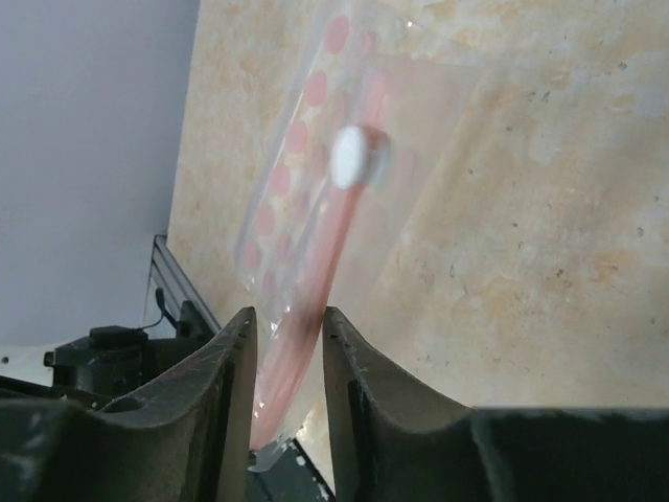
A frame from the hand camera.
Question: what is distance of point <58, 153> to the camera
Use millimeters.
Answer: ~609 mm.

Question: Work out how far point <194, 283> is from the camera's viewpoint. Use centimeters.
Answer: ~56.0 cm.

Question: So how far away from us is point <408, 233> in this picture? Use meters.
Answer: ~0.257 m.

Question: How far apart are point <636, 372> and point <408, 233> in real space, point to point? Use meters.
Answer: ~0.125 m.

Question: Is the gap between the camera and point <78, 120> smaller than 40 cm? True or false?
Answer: False.

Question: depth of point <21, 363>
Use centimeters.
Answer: ~38.6 cm.

